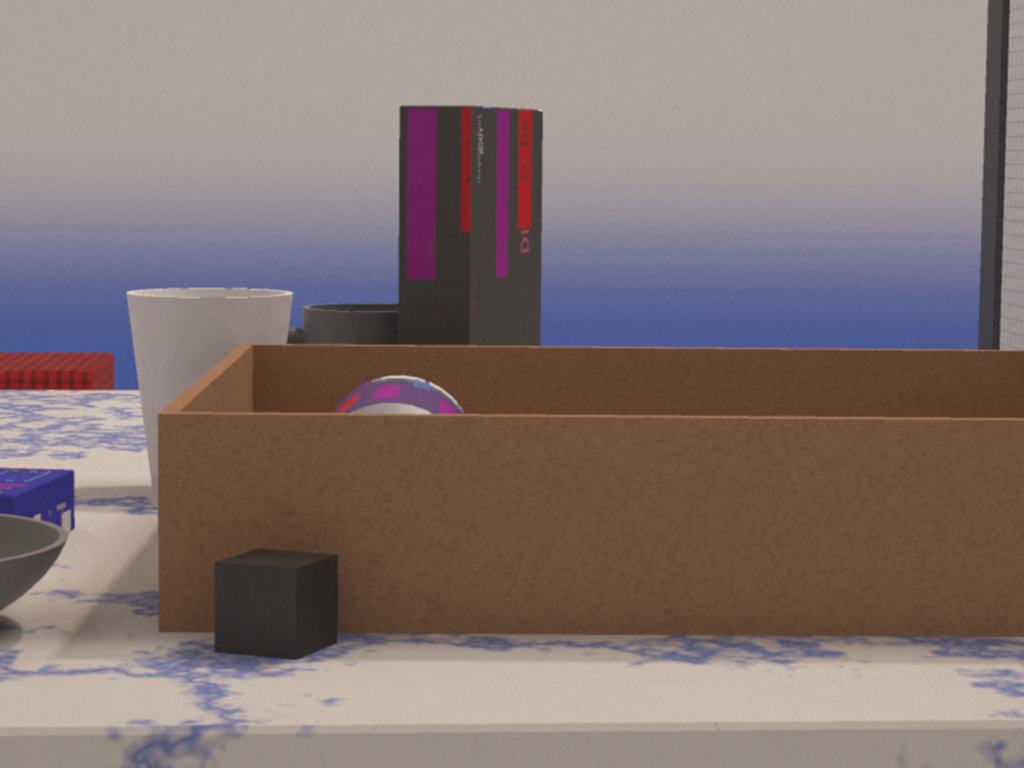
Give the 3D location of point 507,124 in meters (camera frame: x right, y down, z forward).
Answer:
(-0.002, -0.128, 1.165)

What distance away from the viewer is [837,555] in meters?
0.810

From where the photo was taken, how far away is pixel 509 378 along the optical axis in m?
1.097

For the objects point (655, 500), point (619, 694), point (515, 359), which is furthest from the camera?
point (515, 359)

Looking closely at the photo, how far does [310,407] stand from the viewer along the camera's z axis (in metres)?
1.096

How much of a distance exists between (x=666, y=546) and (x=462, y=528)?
70mm

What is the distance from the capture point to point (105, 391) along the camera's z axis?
1620mm

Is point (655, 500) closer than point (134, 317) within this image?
Yes

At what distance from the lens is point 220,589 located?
0.773 metres

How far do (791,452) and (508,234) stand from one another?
39.2 centimetres

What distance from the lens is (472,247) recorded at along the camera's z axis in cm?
113.1

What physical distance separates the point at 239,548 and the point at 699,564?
0.515 ft

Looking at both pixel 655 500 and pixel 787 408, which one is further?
pixel 787 408

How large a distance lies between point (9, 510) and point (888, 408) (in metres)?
0.409

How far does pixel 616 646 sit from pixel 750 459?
79 mm

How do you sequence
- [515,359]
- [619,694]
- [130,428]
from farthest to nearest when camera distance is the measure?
[130,428] → [515,359] → [619,694]

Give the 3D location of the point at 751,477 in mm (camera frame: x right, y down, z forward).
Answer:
(82, 32, 807)

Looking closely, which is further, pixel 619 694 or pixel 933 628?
pixel 933 628

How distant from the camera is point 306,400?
1.096 metres

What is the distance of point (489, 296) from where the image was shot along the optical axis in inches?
45.42

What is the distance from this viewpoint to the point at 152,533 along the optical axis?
1.017 meters

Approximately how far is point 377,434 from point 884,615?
0.185m

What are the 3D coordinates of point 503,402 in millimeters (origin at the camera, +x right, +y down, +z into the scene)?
(-4, 9, 1098)
